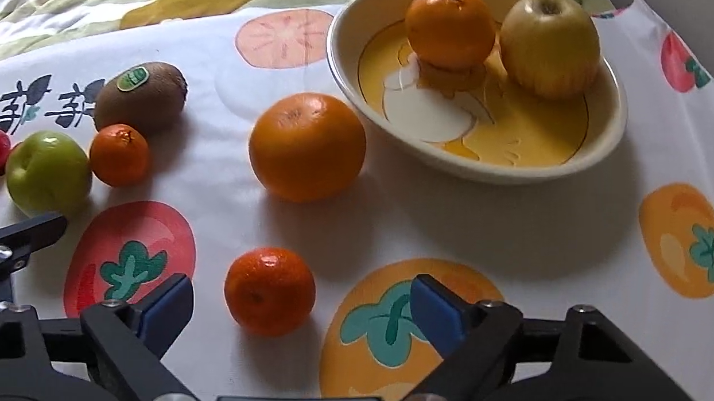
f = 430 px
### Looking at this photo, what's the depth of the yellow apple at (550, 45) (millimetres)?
~215 millimetres

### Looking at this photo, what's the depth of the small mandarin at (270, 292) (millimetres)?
~168 millimetres

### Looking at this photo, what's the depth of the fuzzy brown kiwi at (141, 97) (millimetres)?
~242 millimetres

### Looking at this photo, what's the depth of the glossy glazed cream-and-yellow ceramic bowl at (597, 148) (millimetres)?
~190 millimetres

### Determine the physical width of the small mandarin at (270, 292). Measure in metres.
~0.04 metres

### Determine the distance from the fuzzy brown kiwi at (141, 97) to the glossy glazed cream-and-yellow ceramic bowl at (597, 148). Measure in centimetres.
~26 centimetres

